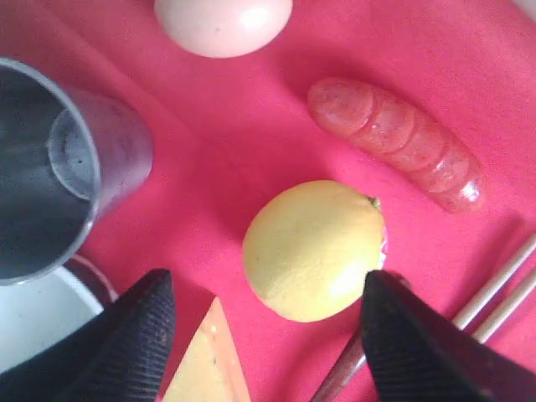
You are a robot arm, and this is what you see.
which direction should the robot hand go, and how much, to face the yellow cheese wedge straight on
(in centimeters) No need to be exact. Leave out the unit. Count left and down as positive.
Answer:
3, 8
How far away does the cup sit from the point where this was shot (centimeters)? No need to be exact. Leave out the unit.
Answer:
22
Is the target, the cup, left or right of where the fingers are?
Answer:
left
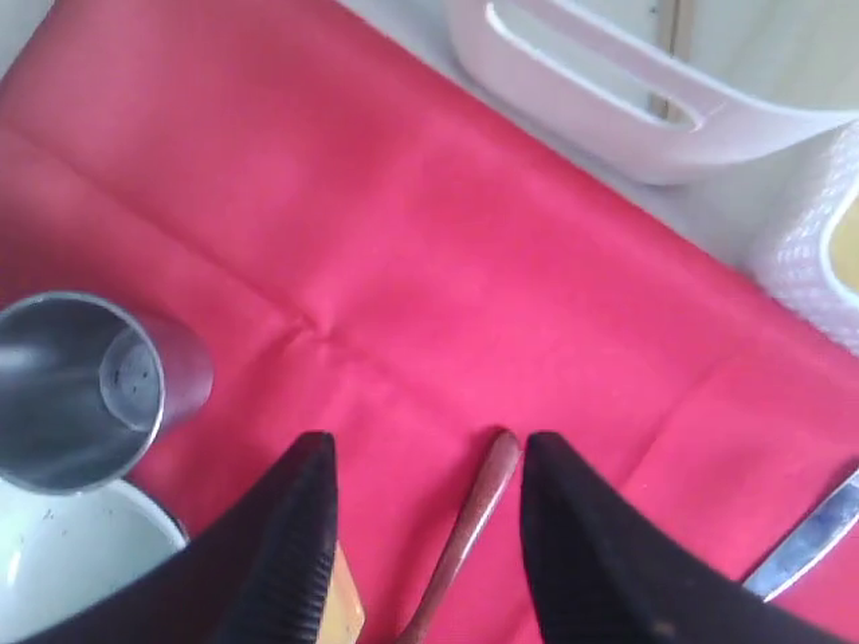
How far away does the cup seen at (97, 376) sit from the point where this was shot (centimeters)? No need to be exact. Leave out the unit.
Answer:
33
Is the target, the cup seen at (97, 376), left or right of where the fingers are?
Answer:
left
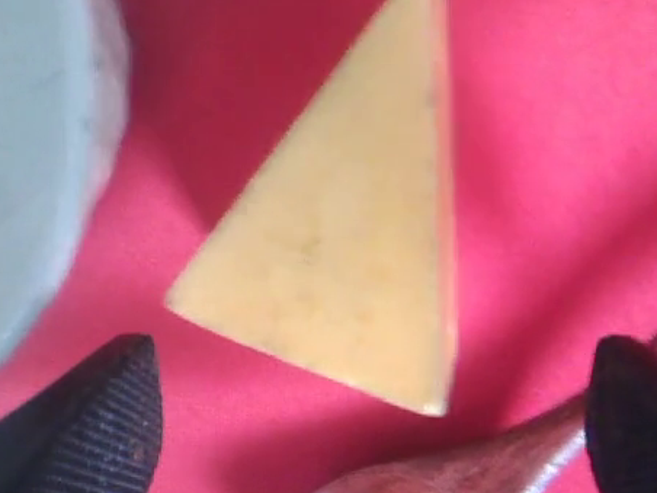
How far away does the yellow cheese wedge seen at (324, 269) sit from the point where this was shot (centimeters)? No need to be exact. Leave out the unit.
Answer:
11
